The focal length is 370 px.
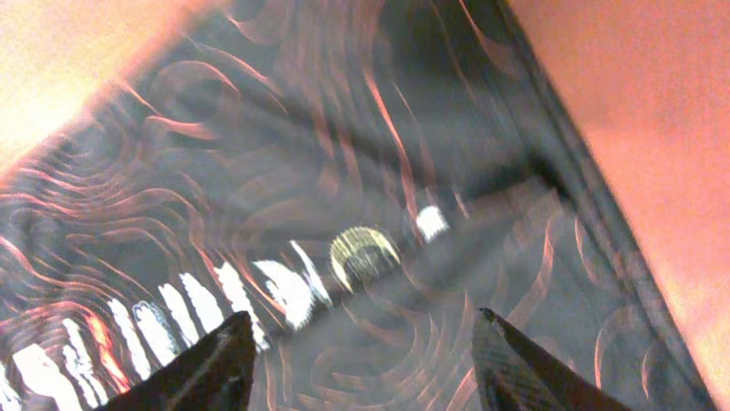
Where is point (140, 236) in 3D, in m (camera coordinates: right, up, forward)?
(-0.166, -0.025, 0.276)

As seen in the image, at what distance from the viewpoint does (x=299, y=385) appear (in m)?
0.250

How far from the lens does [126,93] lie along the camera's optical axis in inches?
10.30

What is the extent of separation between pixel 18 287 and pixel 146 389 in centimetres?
38.7

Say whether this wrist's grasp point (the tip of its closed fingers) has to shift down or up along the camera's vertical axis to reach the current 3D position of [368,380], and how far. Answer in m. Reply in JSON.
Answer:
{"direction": "down", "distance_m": 0.077}

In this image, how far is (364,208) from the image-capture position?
8.60 inches

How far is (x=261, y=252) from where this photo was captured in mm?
245

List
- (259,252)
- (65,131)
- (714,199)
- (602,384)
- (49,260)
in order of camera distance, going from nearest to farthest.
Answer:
1. (714,199)
2. (602,384)
3. (259,252)
4. (65,131)
5. (49,260)

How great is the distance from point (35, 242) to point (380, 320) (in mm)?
306

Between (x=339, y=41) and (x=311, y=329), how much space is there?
0.177 m

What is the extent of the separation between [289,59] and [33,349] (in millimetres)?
355

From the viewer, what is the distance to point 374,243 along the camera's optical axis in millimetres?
220

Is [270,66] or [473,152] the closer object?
[473,152]

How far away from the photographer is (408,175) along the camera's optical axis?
0.208 metres

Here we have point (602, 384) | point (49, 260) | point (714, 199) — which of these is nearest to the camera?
point (714, 199)

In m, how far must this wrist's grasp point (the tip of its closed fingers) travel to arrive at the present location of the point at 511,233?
0.129

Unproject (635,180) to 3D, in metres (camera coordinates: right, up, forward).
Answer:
(0.130, 0.011, 0.174)

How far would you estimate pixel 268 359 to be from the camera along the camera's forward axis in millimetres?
255

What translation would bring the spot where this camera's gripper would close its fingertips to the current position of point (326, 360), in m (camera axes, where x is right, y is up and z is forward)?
(-0.022, -0.067, 0.146)

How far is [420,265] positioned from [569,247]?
0.078 m

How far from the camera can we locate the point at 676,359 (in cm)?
17.9

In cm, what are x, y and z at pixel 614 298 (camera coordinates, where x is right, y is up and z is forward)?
(12.6, -4.7, 18.3)

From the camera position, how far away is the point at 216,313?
264 mm

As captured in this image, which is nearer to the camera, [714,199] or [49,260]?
[714,199]

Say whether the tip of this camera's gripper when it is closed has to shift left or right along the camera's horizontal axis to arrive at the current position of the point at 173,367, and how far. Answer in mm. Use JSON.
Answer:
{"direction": "left", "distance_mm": 33}

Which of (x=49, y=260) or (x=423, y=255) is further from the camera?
(x=49, y=260)

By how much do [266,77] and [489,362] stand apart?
0.666 ft
